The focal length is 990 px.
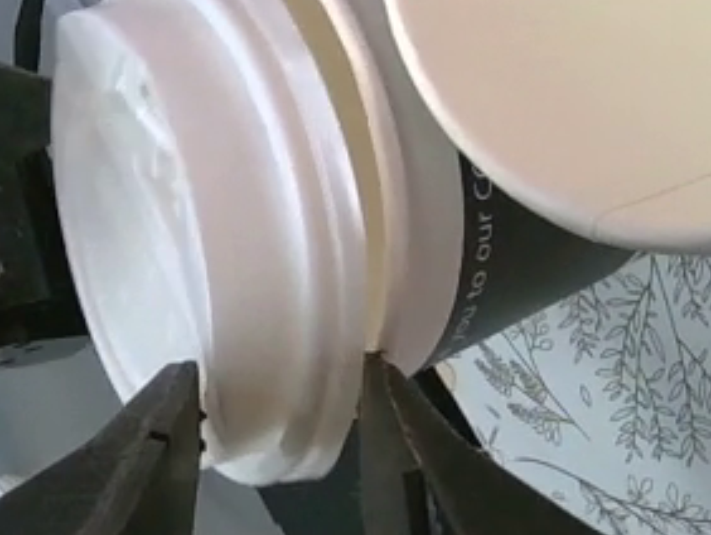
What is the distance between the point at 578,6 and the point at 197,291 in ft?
0.219

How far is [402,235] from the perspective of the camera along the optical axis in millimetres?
145

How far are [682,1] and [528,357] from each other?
0.146m

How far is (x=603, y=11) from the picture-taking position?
139 millimetres

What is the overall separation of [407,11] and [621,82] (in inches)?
1.19

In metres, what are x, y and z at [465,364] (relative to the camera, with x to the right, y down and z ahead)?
(0.032, 0.029, 0.300)

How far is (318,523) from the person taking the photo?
15.20 inches

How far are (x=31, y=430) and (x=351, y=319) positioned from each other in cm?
56.9

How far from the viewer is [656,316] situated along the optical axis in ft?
0.796

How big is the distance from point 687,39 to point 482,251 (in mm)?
43

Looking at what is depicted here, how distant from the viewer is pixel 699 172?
12.0 cm

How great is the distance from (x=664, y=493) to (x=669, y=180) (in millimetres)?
154

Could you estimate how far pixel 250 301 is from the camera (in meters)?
0.143

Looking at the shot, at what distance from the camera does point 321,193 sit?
14.3cm

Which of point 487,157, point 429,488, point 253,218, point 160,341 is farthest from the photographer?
point 160,341

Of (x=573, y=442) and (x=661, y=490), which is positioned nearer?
(x=661, y=490)

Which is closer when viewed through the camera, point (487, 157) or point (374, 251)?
point (487, 157)

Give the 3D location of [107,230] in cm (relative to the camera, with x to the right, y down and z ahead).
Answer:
(-4.4, -0.6, 17.4)

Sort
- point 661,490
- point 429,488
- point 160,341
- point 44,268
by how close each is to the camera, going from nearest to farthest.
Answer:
point 429,488 → point 160,341 → point 661,490 → point 44,268

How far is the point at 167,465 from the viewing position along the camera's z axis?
107mm

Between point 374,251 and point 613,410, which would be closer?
point 374,251

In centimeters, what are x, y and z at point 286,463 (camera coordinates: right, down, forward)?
(-1.1, 3.1, 15.7)

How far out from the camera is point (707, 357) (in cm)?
23.4
